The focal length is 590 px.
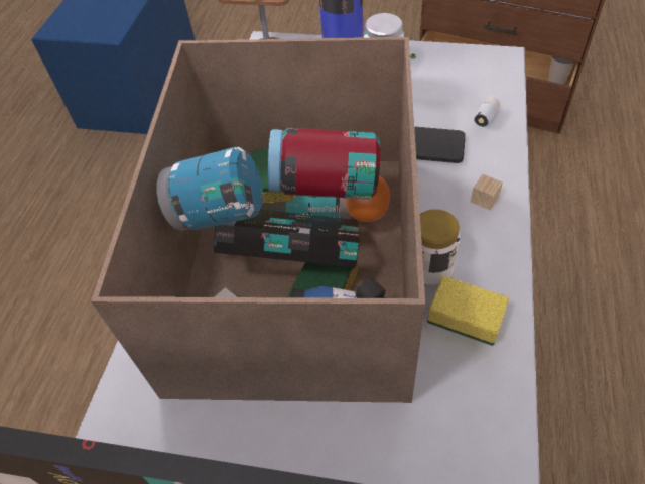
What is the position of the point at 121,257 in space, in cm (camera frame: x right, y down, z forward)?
(-19.9, 1.5, 59.4)

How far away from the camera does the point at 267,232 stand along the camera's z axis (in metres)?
0.708

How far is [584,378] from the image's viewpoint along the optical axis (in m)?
1.645

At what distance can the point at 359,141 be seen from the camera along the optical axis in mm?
694

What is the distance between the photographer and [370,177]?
0.691 m

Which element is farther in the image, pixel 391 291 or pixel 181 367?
pixel 391 291

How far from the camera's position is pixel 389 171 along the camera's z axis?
0.915 metres

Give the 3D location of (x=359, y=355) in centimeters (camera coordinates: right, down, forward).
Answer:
(3.7, 11.5, 60.0)

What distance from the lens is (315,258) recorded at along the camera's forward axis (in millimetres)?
717

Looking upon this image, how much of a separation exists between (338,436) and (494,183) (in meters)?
0.420

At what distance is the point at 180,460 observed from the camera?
1.496 ft

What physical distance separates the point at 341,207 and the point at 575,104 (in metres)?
1.885

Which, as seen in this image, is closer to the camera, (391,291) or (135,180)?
(135,180)

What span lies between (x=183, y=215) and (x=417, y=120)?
0.483 m

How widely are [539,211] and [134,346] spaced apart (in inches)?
67.32

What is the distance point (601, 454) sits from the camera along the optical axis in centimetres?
151.8

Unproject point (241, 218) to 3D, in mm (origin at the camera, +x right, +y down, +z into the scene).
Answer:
(-91, -27, 671)

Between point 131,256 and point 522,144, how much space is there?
24.79 inches

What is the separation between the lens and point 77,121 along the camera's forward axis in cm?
240.3

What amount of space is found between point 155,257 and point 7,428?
25.1 cm
